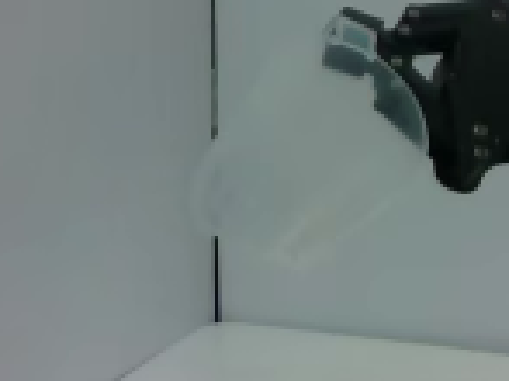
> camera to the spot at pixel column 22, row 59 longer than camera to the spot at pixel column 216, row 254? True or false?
False.
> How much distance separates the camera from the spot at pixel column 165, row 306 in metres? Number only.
0.875
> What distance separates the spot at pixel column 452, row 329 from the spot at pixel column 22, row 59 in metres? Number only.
0.394
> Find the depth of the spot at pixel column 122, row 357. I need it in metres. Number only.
0.820
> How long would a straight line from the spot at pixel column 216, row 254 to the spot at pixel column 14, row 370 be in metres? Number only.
0.279
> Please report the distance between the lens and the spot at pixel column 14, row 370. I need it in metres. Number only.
0.700
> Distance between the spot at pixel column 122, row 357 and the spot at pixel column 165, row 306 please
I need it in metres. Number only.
0.067
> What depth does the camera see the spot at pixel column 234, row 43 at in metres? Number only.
0.913
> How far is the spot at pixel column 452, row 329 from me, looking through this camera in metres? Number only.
0.891
